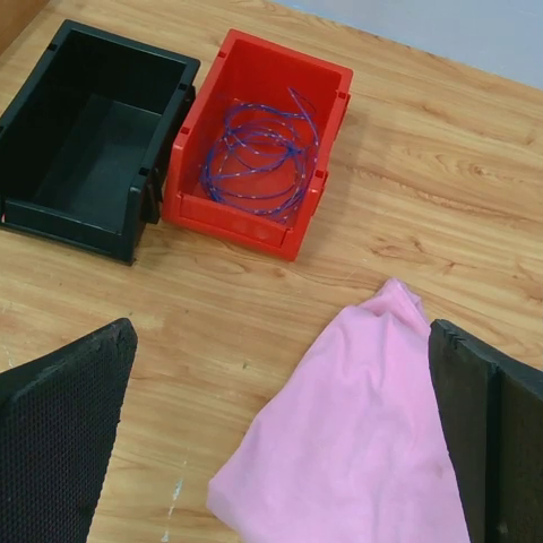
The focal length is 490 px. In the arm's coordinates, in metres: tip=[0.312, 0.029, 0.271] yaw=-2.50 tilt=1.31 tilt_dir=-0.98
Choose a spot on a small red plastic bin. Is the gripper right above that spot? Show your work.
Small red plastic bin: at (258, 68)
Where the gripper would land: (232, 432)
Offset right in the picture ≈ -0.002 m
Offset up in the picture ≈ 0.322 m
Picture right, in the arm's axes = (cos(yaw), sin(yaw)) = (cos(-2.50), sin(-2.50)) = (-0.801, -0.598)
Picture up, in the arm's axes = (-sin(yaw), cos(yaw)) = (0.598, -0.801)
Move = offset right * picture right + offset up * picture up = -0.002 * (-0.801, -0.598) + 0.322 * (0.598, -0.801) = (0.194, -0.257) m
Goal = tip + move = (0.312, 0.029) + (0.194, -0.257) = (0.506, -0.228) m
Distance to move = sqrt(0.194^2 + (-0.257)^2) = 0.322 m
Lined up (within 0.02 m)? 0.322 >= 0.02, so no
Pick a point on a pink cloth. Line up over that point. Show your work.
Pink cloth: at (335, 475)
Where the gripper would land: (232, 432)
Offset right in the picture ≈ 0.074 m
Offset up in the picture ≈ -0.031 m
Picture right, in the arm's axes = (cos(yaw), sin(yaw)) = (cos(-2.50), sin(-2.50)) = (-0.801, -0.598)
Picture up, in the arm's axes = (-sin(yaw), cos(yaw)) = (0.598, -0.801)
Move = offset right * picture right + offset up * picture up = 0.074 * (-0.801, -0.598) + (-0.031) * (0.598, -0.801) = (-0.078, -0.019) m
Goal = tip + move = (0.312, 0.029) + (-0.078, -0.019) = (0.234, 0.010) m
Distance to move = sqrt((-0.078)^2 + (-0.019)^2) = 0.080 m
Lined up already (within 0.02 m)? 0.080 >= 0.02, so no
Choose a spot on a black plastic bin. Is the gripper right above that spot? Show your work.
Black plastic bin: at (78, 141)
Where the gripper would land: (232, 432)
Offset right in the picture ≈ -0.161 m
Offset up in the picture ≈ 0.254 m
Picture right, in the arm's axes = (cos(yaw), sin(yaw)) = (cos(-2.50), sin(-2.50)) = (-0.801, -0.598)
Picture up, in the arm's axes = (-sin(yaw), cos(yaw)) = (0.598, -0.801)
Move = offset right * picture right + offset up * picture up = -0.161 * (-0.801, -0.598) + 0.254 * (0.598, -0.801) = (0.281, -0.107) m
Goal = tip + move = (0.312, 0.029) + (0.281, -0.107) = (0.593, -0.078) m
Distance to move = sqrt(0.281^2 + (-0.107)^2) = 0.301 m
Lined up (within 0.02 m)? 0.301 >= 0.02, so no
